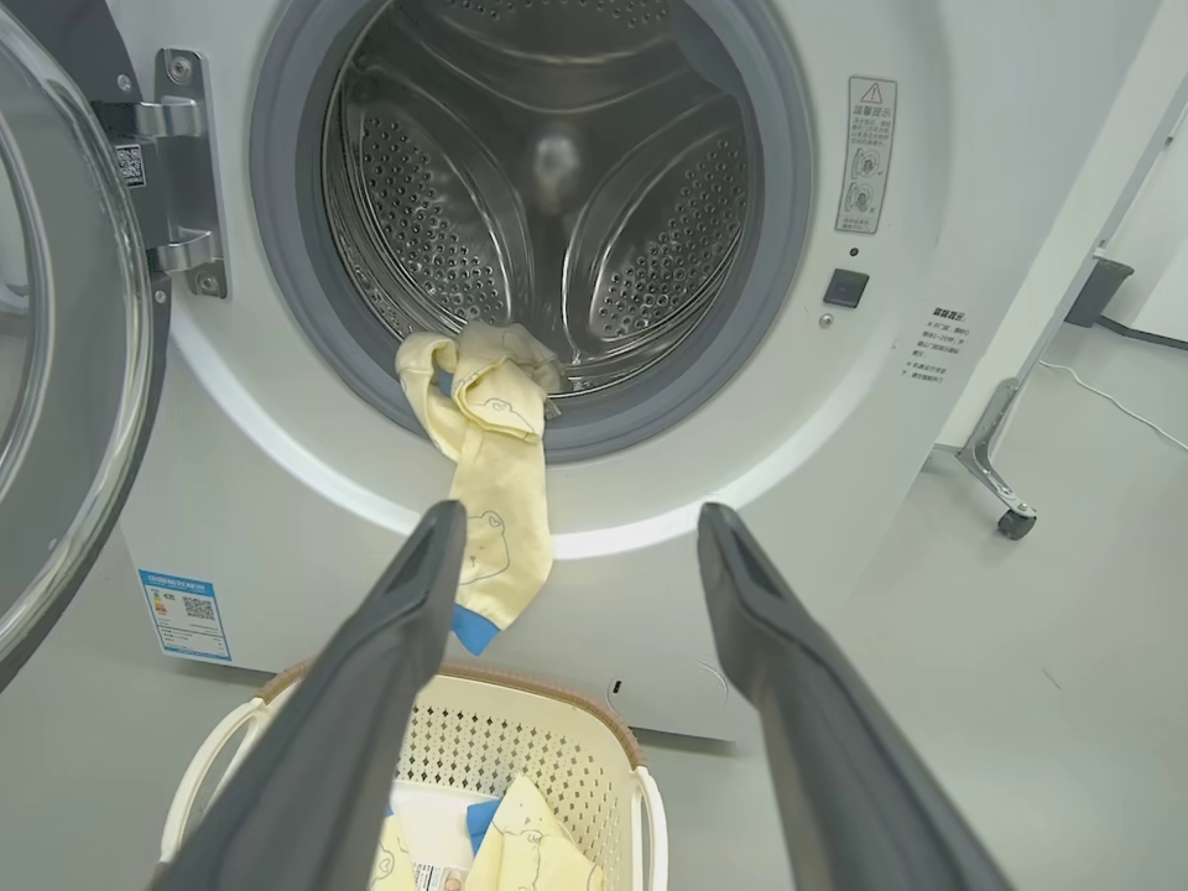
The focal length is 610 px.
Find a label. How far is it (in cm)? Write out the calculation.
Position in the image: (871, 94)
Opposite edges: (859, 233), (874, 78)
Span in the image = sqrt((874 - 859)**2 + (233 - 78)**2) = 156 px
Actual span ~ 8.3 cm
Depth = focal length * actual span / span in the image = 610 * 8.3 / 156 = 32.5 cm
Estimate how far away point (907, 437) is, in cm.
41.9
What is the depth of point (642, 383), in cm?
45.3
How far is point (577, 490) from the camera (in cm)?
47.7
